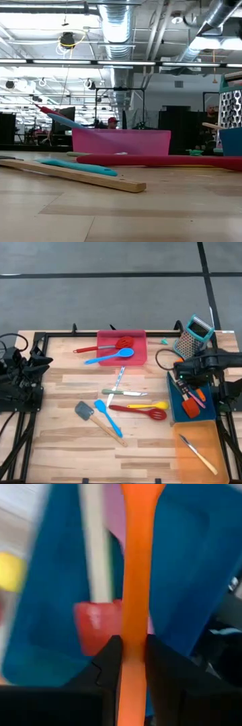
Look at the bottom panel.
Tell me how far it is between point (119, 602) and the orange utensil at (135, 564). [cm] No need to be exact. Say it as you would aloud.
sixteen centimetres
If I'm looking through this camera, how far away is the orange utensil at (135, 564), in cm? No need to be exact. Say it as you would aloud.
ten centimetres
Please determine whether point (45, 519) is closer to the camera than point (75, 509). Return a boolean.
true
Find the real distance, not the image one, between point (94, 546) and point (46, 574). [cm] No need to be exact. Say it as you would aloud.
eight centimetres
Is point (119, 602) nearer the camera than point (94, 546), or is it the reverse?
point (94, 546)
